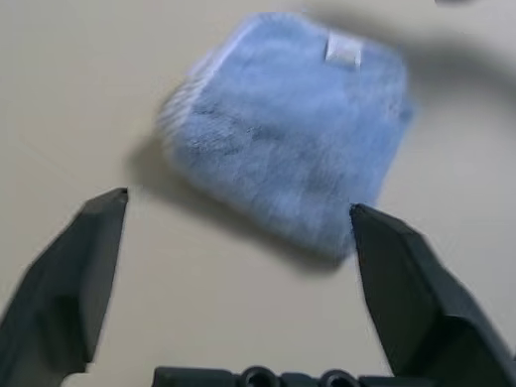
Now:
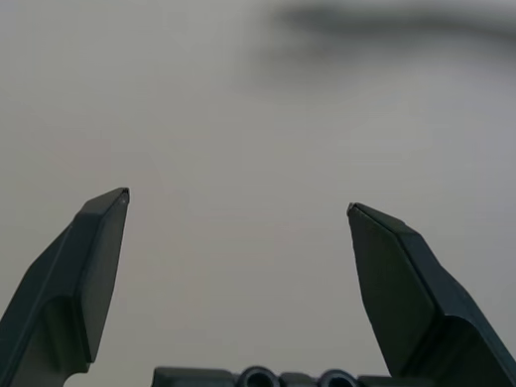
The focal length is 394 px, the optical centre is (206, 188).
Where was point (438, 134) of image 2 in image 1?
[449, 176]
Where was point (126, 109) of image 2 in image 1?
[155, 43]
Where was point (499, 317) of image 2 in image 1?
hidden
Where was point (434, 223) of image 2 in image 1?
hidden
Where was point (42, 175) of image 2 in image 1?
[49, 76]
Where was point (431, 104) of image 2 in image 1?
[454, 145]
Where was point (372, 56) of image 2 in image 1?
[415, 79]
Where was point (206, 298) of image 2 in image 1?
[167, 248]
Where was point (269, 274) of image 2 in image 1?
[236, 247]
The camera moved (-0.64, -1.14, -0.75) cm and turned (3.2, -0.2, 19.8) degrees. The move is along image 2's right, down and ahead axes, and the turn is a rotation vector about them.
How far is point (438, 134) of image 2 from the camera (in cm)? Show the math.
Match in image 1: (449, 176)
Lens distortion: small
Without the rotation = (449, 176) rotated by (-3.2, 0.2, -19.8) degrees = (435, 116)
Parallax in y = 116 - 134 = -18 px
Pixels from centre = 116 - 188 = -72 px
Depth = (focal length × move down - pixels from centre × move ahead) / parallax = (394 × (-1.14) - (-72) × (-0.75)) / (-18) = (-449.16 - 54) / (-18) = -503.16 / (-18) = 28.0 cm
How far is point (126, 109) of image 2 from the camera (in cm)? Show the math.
Match in image 1: (155, 43)
Lens distortion: small
Without the rotation = (155, 43) rotated by (-3.2, 0.2, -19.8) degrees = (116, 92)
Parallax in y = 92 - 109 = -17 px
Pixels from centre = 92 - 188 = -96 px
Depth = (focal length × move down - pixels from centre × move ahead) / parallax = (394 × (-1.14) - (-96) × (-0.75)) / (-17) = (-449.16 - 72) / (-17) = -521.16 / (-17) = 30.7 cm
